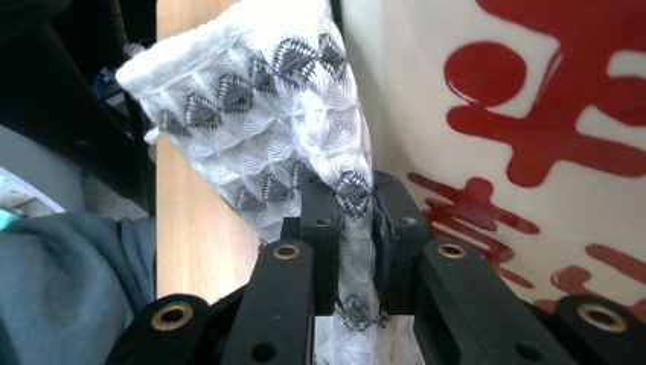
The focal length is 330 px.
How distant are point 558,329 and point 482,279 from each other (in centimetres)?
1.4

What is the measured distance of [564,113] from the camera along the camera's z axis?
67 mm

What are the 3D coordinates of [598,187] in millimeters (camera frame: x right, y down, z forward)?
(62, 1, 74)

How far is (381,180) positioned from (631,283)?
7.0 centimetres

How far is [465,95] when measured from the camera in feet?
0.256

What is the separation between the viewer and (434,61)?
7.7 cm

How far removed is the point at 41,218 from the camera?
260 millimetres

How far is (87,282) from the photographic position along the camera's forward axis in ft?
0.660

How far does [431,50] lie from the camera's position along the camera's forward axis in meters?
0.076

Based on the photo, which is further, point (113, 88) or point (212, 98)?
point (113, 88)

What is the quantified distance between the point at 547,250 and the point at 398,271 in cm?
5.2

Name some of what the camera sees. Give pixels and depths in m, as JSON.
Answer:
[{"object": "cloth", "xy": [259, 98], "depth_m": 0.088}]

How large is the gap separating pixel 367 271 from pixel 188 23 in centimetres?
31.3

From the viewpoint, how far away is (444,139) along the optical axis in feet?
0.299

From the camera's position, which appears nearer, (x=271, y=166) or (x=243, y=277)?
(x=271, y=166)

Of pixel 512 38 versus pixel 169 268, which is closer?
pixel 512 38

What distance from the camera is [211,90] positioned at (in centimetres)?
8.8

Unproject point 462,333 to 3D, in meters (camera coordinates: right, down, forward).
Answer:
(0.023, 0.025, 0.054)
